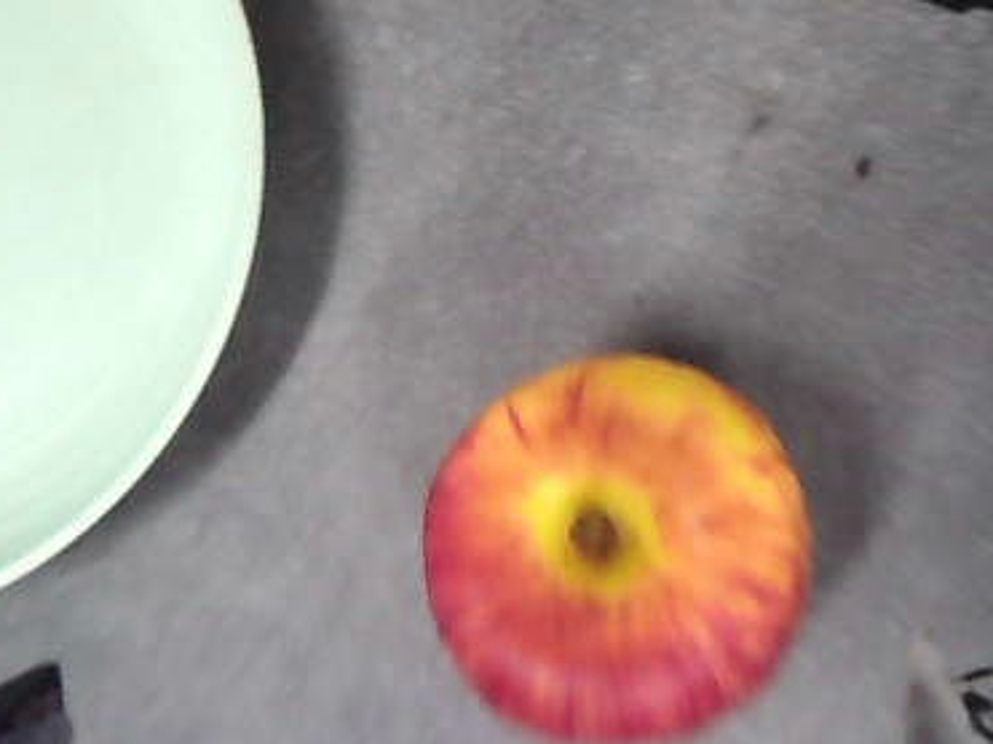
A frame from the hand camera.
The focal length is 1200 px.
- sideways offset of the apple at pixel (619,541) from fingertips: Right: 0.021 m.
